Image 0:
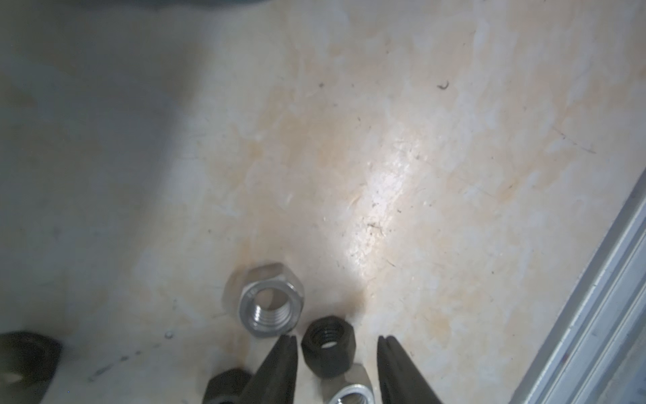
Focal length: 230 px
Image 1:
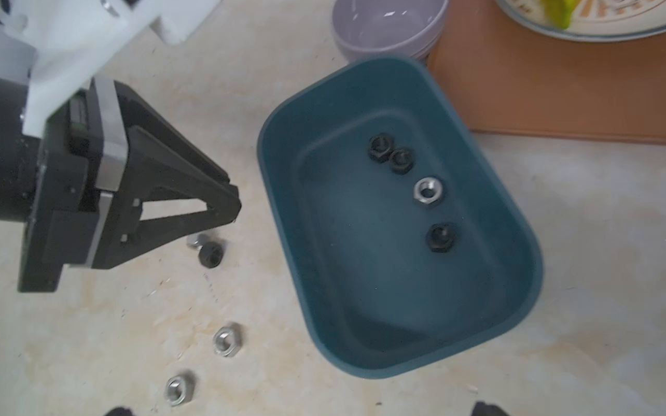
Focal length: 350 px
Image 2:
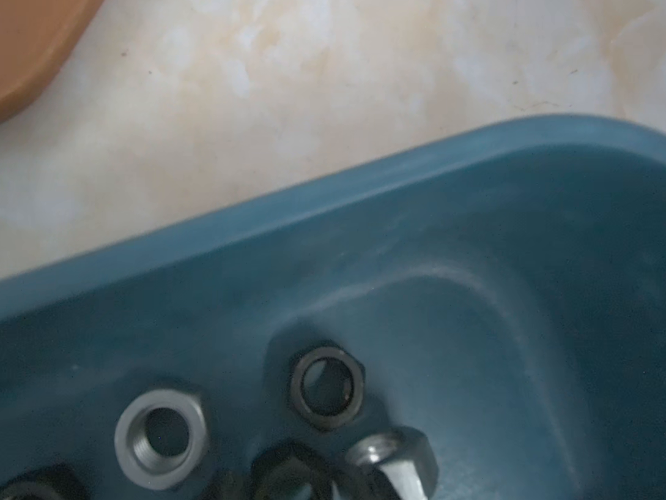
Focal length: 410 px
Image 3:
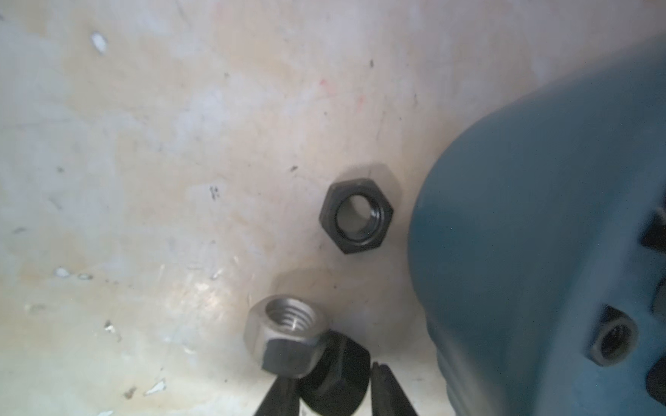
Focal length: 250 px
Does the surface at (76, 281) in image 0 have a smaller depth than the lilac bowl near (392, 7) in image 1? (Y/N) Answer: Y
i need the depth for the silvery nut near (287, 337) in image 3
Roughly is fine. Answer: 0.07 m
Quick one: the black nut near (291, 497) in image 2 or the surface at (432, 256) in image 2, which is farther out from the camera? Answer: the surface at (432, 256) in image 2
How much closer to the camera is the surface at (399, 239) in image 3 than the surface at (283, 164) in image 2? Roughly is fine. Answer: 0.03 m
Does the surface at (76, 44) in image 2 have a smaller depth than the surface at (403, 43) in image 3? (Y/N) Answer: N
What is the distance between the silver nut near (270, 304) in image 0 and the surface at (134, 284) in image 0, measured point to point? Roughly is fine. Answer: 0.05 m
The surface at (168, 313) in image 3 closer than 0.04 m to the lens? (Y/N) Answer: N
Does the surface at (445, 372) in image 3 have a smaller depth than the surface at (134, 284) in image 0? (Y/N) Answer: N
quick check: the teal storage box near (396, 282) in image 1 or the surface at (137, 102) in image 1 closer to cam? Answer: the surface at (137, 102) in image 1
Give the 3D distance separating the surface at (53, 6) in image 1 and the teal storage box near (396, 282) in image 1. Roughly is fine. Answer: 0.27 m
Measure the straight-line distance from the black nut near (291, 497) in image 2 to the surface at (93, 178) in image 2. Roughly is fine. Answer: 0.10 m
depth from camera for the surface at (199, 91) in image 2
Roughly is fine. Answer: 0.12 m
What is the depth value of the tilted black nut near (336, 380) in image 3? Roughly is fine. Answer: 0.08 m
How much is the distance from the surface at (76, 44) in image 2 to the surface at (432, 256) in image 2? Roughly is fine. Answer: 0.12 m
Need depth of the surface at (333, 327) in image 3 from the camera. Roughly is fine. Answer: 0.10 m
